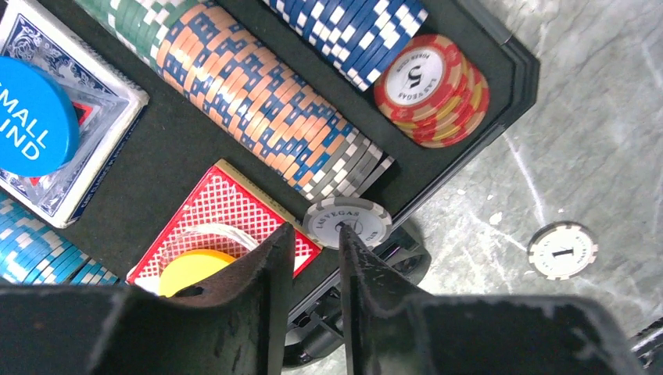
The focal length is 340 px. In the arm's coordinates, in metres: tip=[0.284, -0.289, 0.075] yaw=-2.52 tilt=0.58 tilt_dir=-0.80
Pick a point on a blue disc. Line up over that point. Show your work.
Blue disc: at (31, 129)
Spot straight below the gripper: (317, 227)
Offset right in the image ≈ -0.118 m
Offset up in the image ≈ 0.043 m
Image right, in the arm's axes = (cos(yaw), sin(yaw)) = (cos(-2.52), sin(-2.52)) = (-0.813, -0.582)
Image up, in the arm's axes = (-sin(yaw), cos(yaw)) = (0.582, -0.813)
Move = offset right * image right + offset up * image up = -0.118 * (-0.813, -0.582) + 0.043 * (0.582, -0.813) = (0.121, 0.034) m
Target = tip + move = (0.284, -0.289) + (0.121, 0.034) = (0.405, -0.255) m
Distance to move = sqrt(0.121^2 + 0.034^2) = 0.126 m
Already lined up (within 0.02 m)? 0.126 >= 0.02, so no
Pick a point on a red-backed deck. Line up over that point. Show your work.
Red-backed deck: at (227, 203)
Spot straight below the gripper: (317, 227)
Offset right in the image ≈ -0.043 m
Offset up in the image ≈ 0.007 m
Image right, in the arm's axes = (cos(yaw), sin(yaw)) = (cos(-2.52), sin(-2.52)) = (-0.813, -0.582)
Image up, in the arm's axes = (-sin(yaw), cos(yaw)) = (0.582, -0.813)
Move = offset right * image right + offset up * image up = -0.043 * (-0.813, -0.582) + 0.007 * (0.582, -0.813) = (0.039, 0.019) m
Target = tip + move = (0.284, -0.289) + (0.039, 0.019) = (0.323, -0.270) m
Distance to move = sqrt(0.039^2 + 0.019^2) = 0.043 m
Already lined up (within 0.02 m)? 0.043 >= 0.02, so no
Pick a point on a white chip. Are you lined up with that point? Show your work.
White chip: at (561, 249)
Spot straight below the gripper: (317, 227)
Offset right in the image ≈ 0.146 m
Offset up in the image ≈ -0.037 m
Image right, in the arm's axes = (cos(yaw), sin(yaw)) = (cos(-2.52), sin(-2.52)) = (-0.813, -0.582)
Image up, in the arm's axes = (-sin(yaw), cos(yaw)) = (0.582, -0.813)
Move = offset right * image right + offset up * image up = 0.146 * (-0.813, -0.582) + (-0.037) * (0.582, -0.813) = (-0.140, -0.055) m
Target = tip + move = (0.284, -0.289) + (-0.140, -0.055) = (0.144, -0.344) m
Distance to move = sqrt((-0.140)^2 + (-0.055)^2) = 0.150 m
Lined up (within 0.02 m)? 0.150 >= 0.02, so no
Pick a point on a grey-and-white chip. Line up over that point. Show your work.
Grey-and-white chip: at (356, 218)
Spot straight below the gripper: (317, 227)
Offset right in the image ≈ 0.018 m
Offset up in the image ≈ 0.006 m
Image right, in the arm's axes = (cos(yaw), sin(yaw)) = (cos(-2.52), sin(-2.52)) = (-0.813, -0.582)
Image up, in the arm's axes = (-sin(yaw), cos(yaw)) = (0.582, -0.813)
Move = offset right * image right + offset up * image up = 0.018 * (-0.813, -0.582) + 0.006 * (0.582, -0.813) = (-0.011, -0.015) m
Target = tip + move = (0.284, -0.289) + (-0.011, -0.015) = (0.273, -0.304) m
Distance to move = sqrt((-0.011)^2 + (-0.015)^2) = 0.019 m
Already lined up (within 0.02 m)? 0.019 < 0.02, so yes
